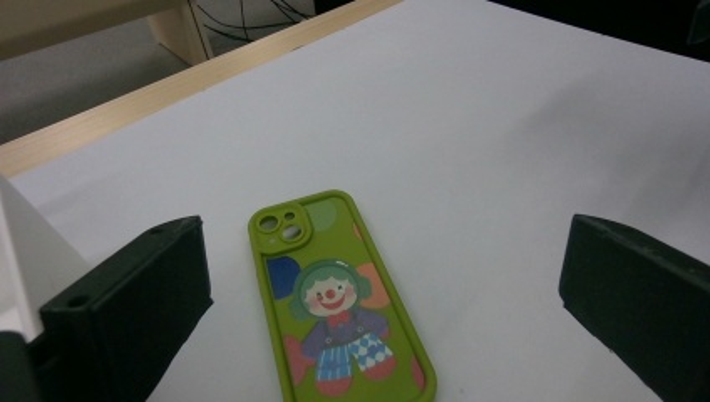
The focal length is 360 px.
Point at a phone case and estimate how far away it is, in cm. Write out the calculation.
Location: (349, 349)
Edge pixels: (266, 319), (396, 292)
Apparent span = √((396 − 266)² + (319 − 292)²) = 133 px
Physical span ≈ 7.5 cm
Distance = focal length × physical span / apparent span = 360 × 7.5 / 133 = 20.3 cm
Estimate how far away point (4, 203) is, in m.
0.153
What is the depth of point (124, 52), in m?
1.897
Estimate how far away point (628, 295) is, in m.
0.064
